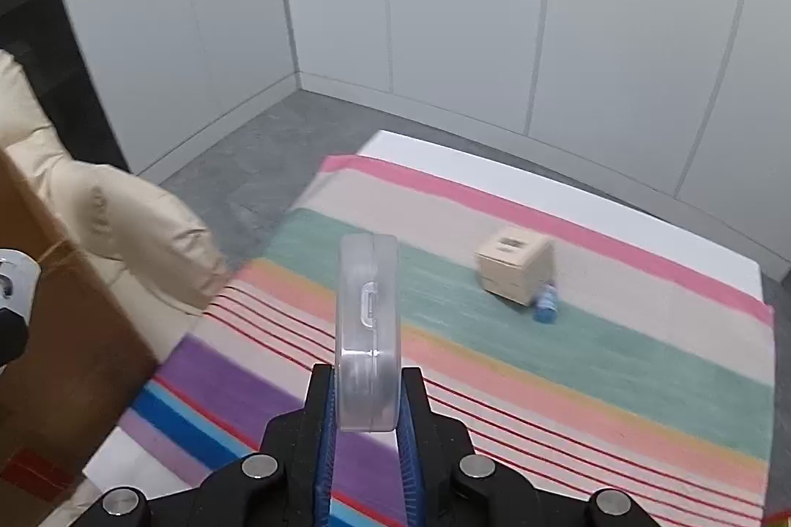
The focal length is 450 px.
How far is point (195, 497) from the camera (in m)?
0.068
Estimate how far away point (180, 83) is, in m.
1.221
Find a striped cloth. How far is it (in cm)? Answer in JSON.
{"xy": [644, 391], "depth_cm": 32.5}
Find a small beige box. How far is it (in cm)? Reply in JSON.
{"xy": [513, 263], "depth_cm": 35.7}
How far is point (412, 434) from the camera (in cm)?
9.3
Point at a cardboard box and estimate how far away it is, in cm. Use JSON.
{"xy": [9, 448], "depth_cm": 26.1}
